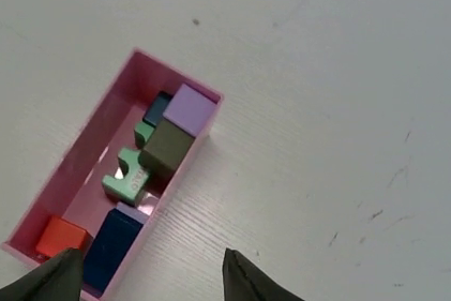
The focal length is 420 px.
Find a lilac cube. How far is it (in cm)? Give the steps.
Pixel: (189, 109)
Edge pixels: (173, 99), (206, 121)
Span in the image = √((206 − 173)² + (121 − 99)²) = 40 px
True span ≈ 2.8 cm
Distance = focal length × true span / span in the image = 420 × 2.8 / 40 = 29.4 cm
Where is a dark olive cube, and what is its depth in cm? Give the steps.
Pixel: (165, 150)
Edge pixels: (151, 172), (178, 129)
Span in the image = √((178 − 151)² + (172 − 129)²) = 51 px
True span ≈ 3.8 cm
Distance = focal length × true span / span in the image = 420 × 3.8 / 51 = 31.3 cm
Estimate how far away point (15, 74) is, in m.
0.367
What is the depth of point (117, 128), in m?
0.355
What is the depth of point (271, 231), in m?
0.349
